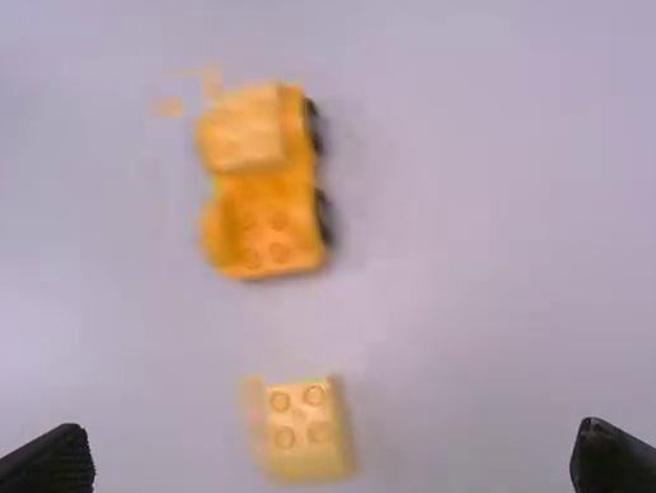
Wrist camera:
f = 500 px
What distance separates the spot at [198, 280] from the camera (inches)? A rough figure will do. Write numbers in words. -> ten inches
Going by depth from the camera, is the spot at [434, 441] the nearer one relative to the spot at [138, 151]? (Y/N) -> Y
Is the spot at [137, 3] at less than 5.9 inches from the camera? (Y/N) -> N
